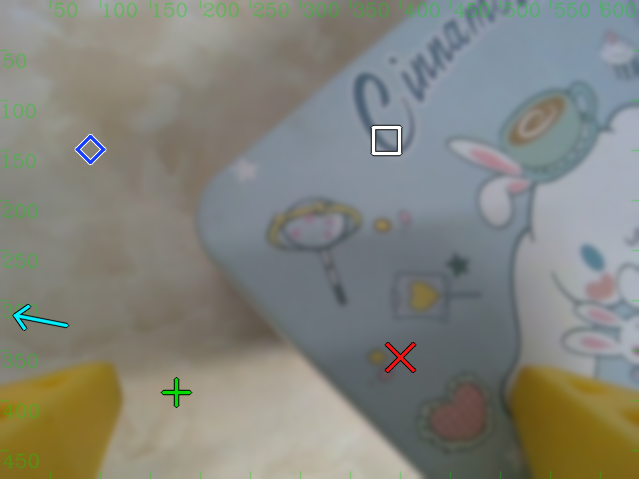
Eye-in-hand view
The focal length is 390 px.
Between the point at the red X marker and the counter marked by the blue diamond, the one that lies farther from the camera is the counter marked by the blue diamond.
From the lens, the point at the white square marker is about 9.8 centimetres away.
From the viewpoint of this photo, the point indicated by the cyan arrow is 14.3 centimetres away.
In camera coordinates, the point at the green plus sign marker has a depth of 14.7 centimetres.
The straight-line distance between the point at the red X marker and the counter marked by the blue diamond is 14.6 centimetres.
